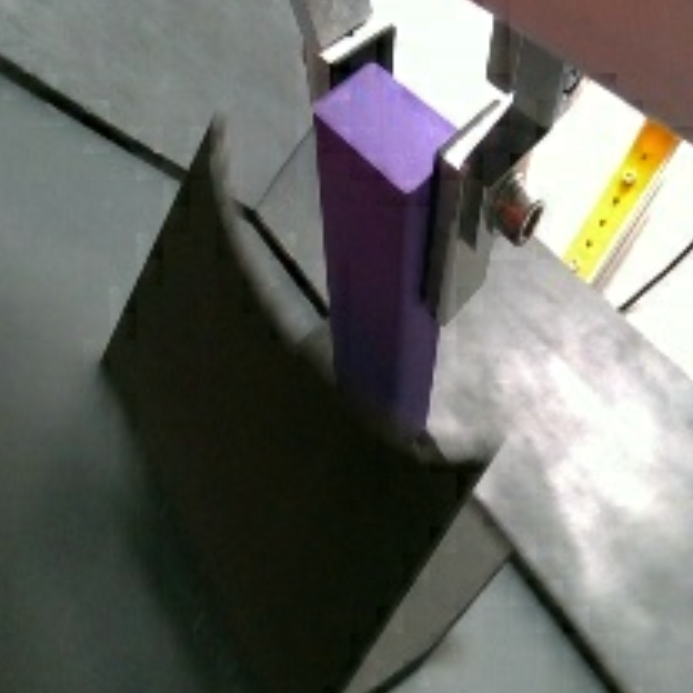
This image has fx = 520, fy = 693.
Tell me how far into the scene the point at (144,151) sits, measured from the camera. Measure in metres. I'd say 0.385 metres.
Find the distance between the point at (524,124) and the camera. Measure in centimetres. That's 10.4 centimetres.
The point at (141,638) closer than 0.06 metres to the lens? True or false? false
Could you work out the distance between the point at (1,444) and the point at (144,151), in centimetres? It comes to 28.6 centimetres.
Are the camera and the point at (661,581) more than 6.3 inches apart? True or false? true
